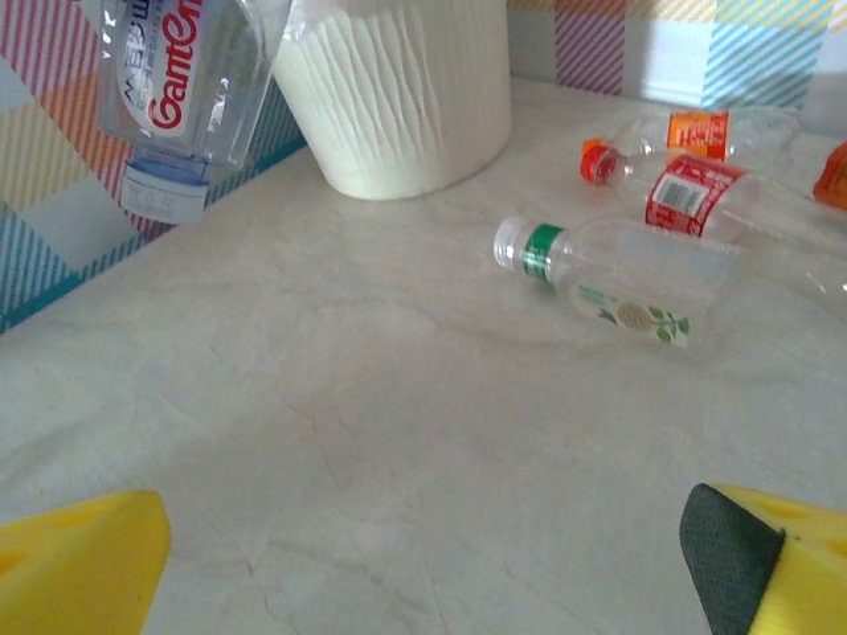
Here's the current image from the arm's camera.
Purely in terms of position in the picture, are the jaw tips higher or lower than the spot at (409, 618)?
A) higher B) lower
A
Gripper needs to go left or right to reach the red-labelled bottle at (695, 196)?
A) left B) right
B
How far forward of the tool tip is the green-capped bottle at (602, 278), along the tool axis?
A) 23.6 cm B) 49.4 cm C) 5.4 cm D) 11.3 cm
A
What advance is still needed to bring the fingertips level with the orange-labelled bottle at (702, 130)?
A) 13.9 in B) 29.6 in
A
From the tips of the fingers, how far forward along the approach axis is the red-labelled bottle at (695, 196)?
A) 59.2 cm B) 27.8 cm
B
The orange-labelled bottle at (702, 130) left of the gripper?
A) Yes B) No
B
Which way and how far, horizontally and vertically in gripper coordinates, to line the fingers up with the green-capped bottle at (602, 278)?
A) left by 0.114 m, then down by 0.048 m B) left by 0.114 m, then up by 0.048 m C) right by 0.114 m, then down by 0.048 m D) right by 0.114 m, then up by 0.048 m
C
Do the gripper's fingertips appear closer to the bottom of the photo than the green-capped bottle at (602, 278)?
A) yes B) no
A
